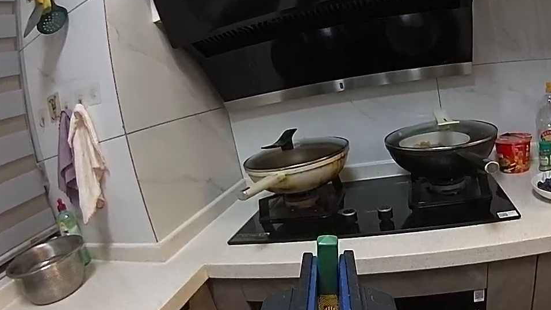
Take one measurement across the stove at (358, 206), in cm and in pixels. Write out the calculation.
Actual size: about 72.5 cm
Edge pixels: (253, 216), (506, 194)
Apparent size = sqrt((506 - 253)^2 + (216 - 194)^2) = 254 px
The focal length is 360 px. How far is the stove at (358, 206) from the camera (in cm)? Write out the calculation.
Distance = focal length * actual size / apparent size = 360 * 72.5 / 254 = 102.8 cm
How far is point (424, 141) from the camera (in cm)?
94.5
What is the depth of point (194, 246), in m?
0.959
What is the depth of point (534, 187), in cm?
84.7
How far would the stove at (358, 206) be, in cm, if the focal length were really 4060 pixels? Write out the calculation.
Distance = focal length * actual size / apparent size = 4060 * 72.5 / 254 = 1158.9 cm
